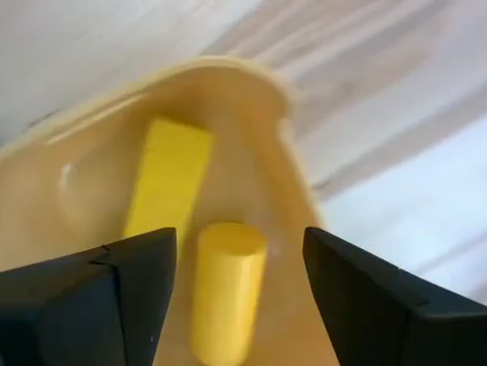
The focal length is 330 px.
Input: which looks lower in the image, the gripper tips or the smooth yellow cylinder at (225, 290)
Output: The smooth yellow cylinder at (225, 290)
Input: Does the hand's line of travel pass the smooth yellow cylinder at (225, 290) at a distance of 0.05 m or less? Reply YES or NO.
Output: YES
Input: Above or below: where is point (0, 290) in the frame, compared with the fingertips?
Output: Below
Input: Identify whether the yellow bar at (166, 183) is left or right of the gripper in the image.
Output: Left
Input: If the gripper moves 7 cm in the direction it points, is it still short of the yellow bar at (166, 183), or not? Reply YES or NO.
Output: NO
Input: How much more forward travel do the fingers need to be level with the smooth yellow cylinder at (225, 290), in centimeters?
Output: 2.1 cm
